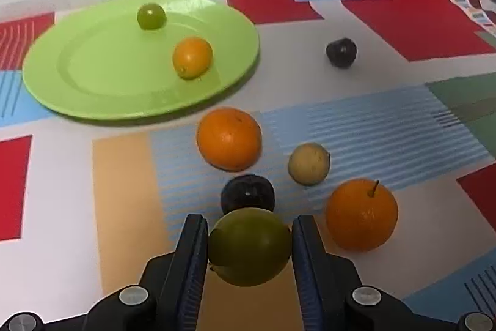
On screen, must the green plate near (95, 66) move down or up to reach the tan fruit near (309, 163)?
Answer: down
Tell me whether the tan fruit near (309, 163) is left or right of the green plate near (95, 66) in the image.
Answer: right
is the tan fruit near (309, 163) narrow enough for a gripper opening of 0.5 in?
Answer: nope
